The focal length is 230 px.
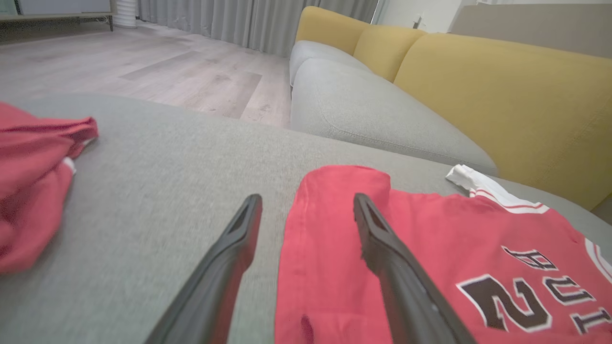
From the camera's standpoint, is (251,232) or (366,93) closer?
(251,232)

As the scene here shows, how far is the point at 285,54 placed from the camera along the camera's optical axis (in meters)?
3.264

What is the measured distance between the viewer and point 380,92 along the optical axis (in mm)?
877

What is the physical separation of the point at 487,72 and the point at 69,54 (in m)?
2.220

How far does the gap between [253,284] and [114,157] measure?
0.174m

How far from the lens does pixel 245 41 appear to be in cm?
314.8

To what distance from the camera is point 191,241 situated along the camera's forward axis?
15.5 cm

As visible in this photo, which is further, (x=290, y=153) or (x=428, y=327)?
(x=290, y=153)

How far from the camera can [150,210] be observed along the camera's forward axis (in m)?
0.166

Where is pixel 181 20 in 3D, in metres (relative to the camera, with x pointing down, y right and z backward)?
(-2.124, -1.627, -2.961)

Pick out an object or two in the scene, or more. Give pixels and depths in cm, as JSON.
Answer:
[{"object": "red cloth", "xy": [324, 267], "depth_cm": 15.5}]

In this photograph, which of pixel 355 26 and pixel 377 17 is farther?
pixel 377 17

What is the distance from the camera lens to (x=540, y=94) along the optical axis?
2.039ft

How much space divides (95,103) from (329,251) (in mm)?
358

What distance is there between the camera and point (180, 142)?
9.88 inches

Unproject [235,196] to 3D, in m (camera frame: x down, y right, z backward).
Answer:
(0.012, -0.060, -0.199)

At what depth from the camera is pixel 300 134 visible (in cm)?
36.5

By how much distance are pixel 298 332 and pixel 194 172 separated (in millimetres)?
159
